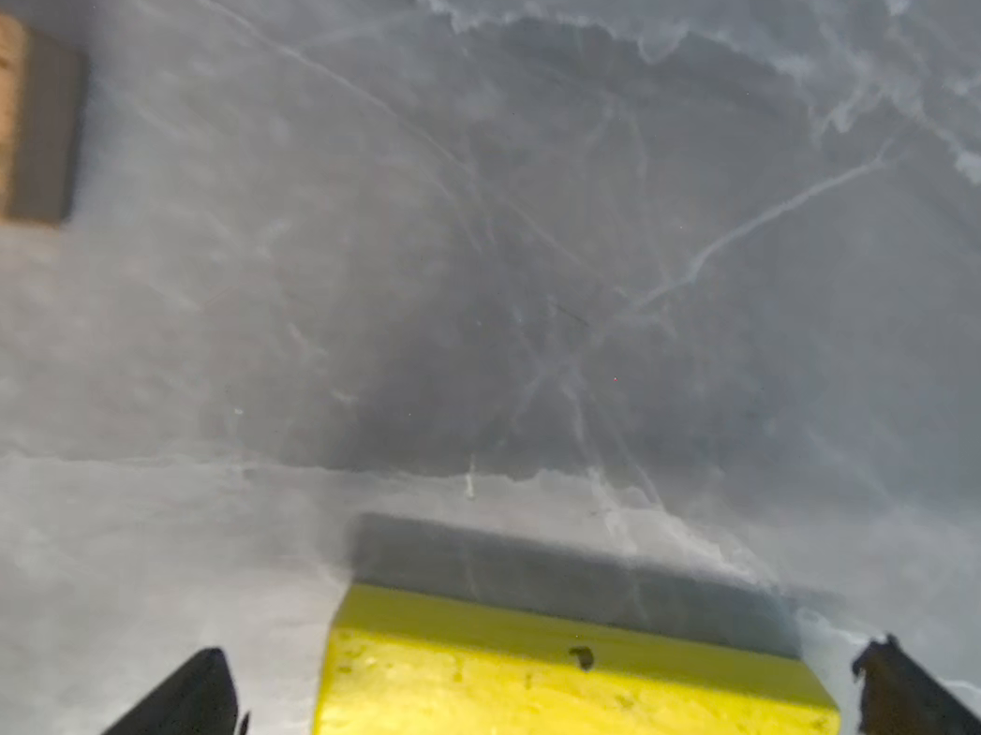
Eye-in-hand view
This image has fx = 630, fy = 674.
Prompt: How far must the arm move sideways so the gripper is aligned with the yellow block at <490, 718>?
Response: Something like 1.1 cm left.

